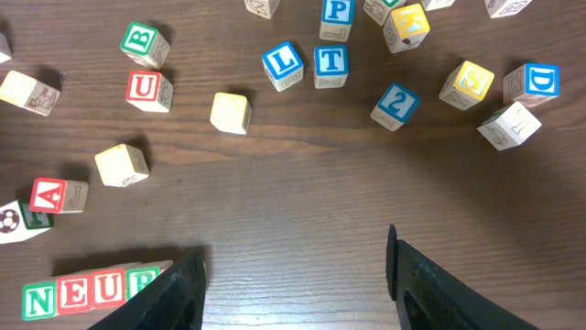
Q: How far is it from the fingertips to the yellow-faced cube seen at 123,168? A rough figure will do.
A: 9 in in a straight line.
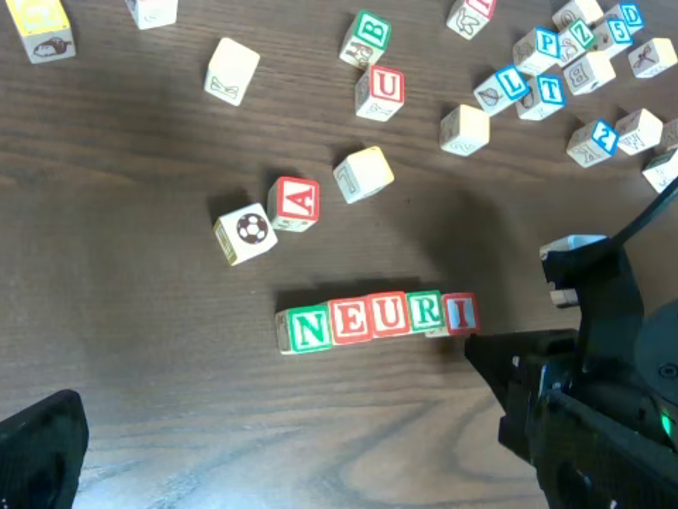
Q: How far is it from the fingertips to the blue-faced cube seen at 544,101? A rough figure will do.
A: 17 in in a straight line.
